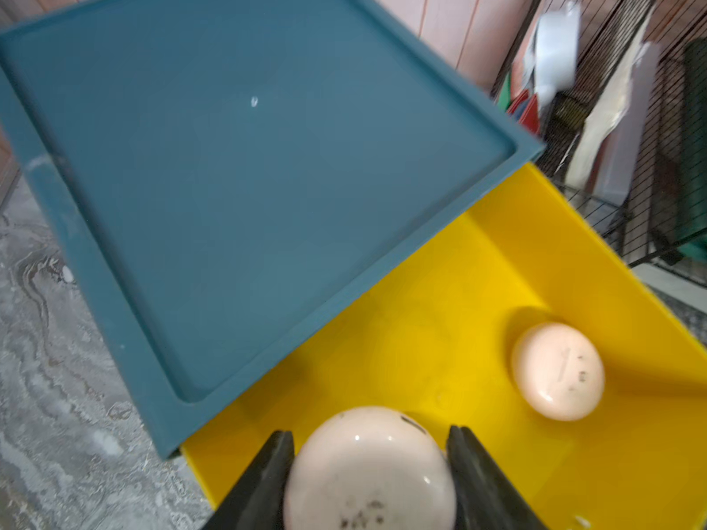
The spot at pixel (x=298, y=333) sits 0.099 m from the camera.
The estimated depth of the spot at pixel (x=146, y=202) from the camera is 0.120 m.
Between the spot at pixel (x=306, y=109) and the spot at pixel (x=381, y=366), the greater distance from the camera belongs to the spot at pixel (x=381, y=366).
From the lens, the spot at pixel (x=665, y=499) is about 0.104 m away.
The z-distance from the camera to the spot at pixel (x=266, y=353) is 0.096 m.
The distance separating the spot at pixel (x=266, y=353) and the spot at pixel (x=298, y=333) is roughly 0.011 m.
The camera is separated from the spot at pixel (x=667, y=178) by 0.297 m.
